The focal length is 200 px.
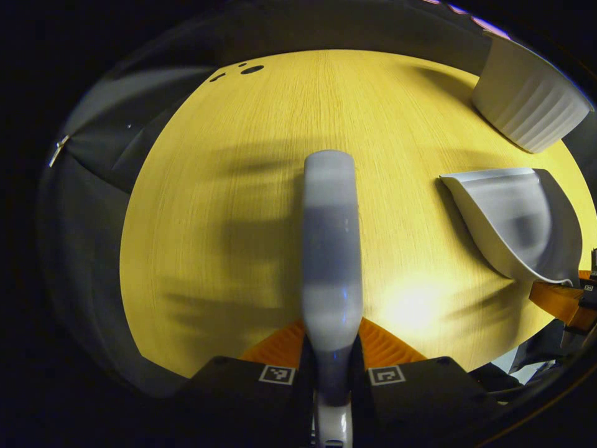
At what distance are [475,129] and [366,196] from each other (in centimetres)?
24.7

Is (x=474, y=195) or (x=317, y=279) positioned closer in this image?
(x=317, y=279)

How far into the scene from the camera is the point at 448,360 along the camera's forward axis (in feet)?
0.164

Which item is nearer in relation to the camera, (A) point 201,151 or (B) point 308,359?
(B) point 308,359

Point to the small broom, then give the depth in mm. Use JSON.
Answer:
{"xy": [330, 249], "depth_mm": 115}

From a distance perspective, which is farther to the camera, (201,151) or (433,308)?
(201,151)

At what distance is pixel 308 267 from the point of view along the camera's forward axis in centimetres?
11.6

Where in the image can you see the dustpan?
(514, 224)

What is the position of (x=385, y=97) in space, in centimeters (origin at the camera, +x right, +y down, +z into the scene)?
(11.7, -21.4, 21.5)

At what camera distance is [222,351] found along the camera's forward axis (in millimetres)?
152

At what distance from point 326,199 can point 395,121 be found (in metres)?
0.182

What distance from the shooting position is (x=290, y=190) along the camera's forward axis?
0.611 ft

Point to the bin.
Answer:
[527,102]

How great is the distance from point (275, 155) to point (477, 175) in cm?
23.5

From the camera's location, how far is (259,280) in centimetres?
16.7

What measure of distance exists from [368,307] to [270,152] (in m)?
0.196

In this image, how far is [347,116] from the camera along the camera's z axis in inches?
8.14

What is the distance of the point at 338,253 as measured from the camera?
0.373ft

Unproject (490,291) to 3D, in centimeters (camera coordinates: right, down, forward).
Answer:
(19.4, 8.2, 12.2)

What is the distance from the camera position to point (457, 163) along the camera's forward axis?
0.169 meters

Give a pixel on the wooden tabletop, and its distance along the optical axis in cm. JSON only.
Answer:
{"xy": [234, 205], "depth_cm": 19.2}
